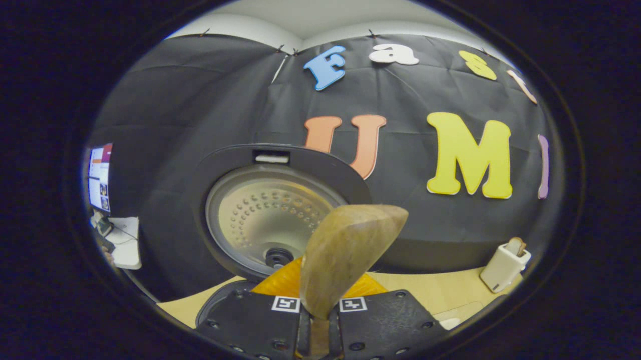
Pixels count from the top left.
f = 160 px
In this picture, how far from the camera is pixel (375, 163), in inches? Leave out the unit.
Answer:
20.2
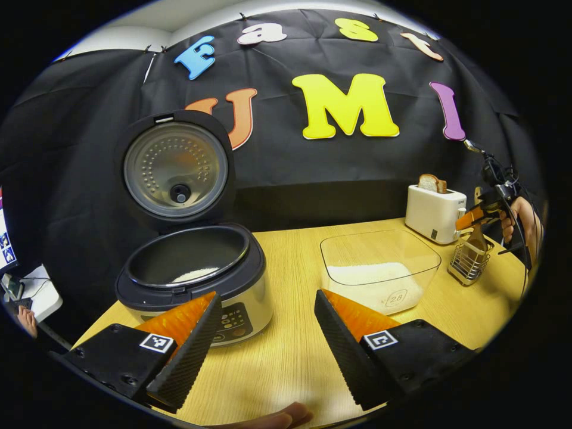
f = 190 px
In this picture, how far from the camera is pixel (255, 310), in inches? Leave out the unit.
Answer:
7.3
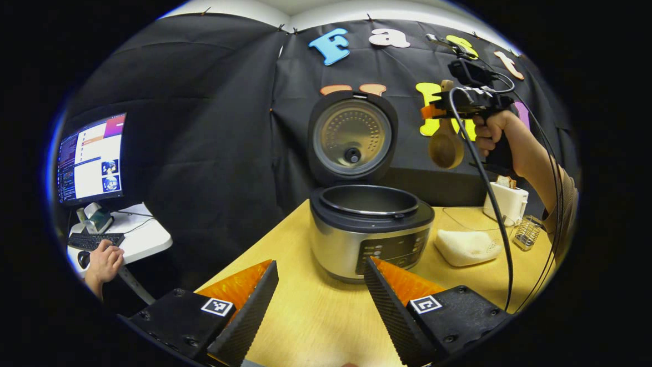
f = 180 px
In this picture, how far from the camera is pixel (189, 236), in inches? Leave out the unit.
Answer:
22.0
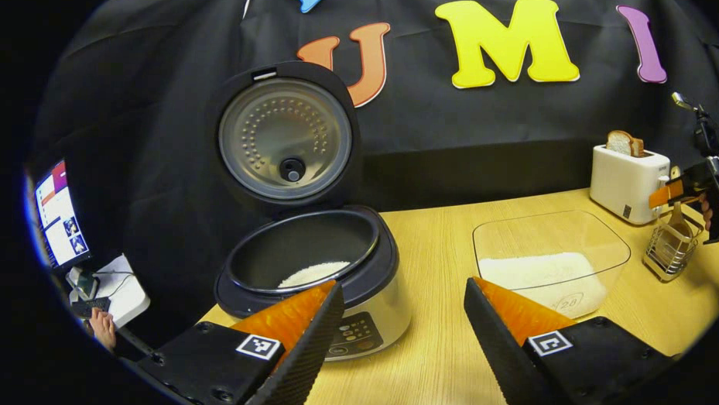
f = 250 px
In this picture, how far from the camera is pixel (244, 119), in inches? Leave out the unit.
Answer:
11.5
